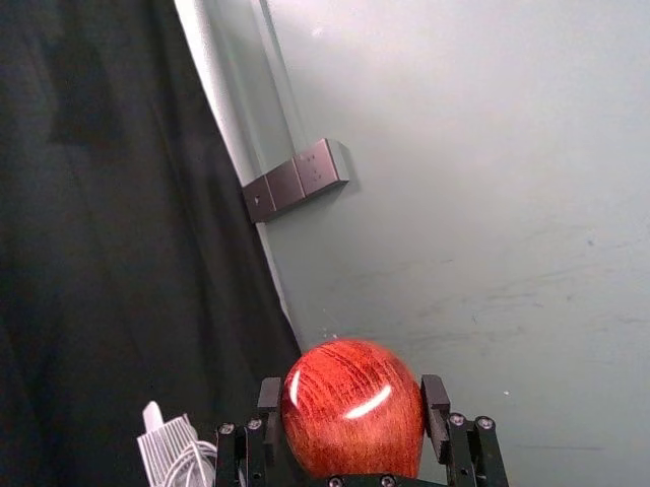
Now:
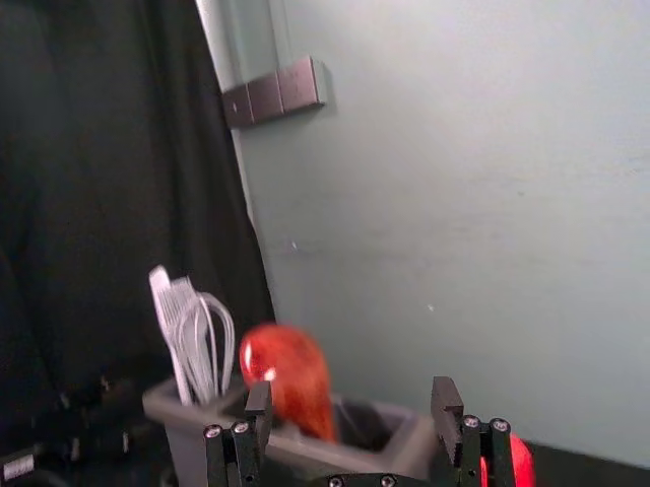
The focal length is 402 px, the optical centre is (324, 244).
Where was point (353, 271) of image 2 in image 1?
[406, 359]
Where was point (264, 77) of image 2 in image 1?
[281, 165]
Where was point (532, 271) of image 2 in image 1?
[631, 335]
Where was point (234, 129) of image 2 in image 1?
[258, 223]
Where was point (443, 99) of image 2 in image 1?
[473, 155]
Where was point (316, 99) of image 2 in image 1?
[337, 178]
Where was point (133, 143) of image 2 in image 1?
[157, 251]
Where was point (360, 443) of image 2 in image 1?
out of view
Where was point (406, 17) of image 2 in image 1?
[417, 81]
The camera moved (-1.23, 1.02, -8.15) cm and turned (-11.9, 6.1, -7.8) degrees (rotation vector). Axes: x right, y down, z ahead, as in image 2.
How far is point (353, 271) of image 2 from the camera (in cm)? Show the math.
Match in image 1: (406, 359)
Lens distortion: small
With the camera's turn undone = (406, 359) rotated by (11.9, -6.1, 7.8) degrees = (350, 278)
Disparity in y = 278 - 271 = 7 px, too small to triangulate
Depth ≈ 88.2 cm
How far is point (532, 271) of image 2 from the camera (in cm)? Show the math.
Match in image 1: (631, 335)
Lens distortion: small
With the camera's turn undone = (631, 335) rotated by (11.9, -6.1, 7.8) degrees = (552, 281)
Disparity in x = 552 - 532 = 20 px
Pixels from centre = 552 - 324 = 228 px
Depth = (focal length * move right - pixels from centre * move ahead) / disparity = (402 * (-1.23) - 228 * (-8.15)) / 20 = (-494.46 - (-1858.2)) / 20 = 1363.74 / 20 = 68.2 cm
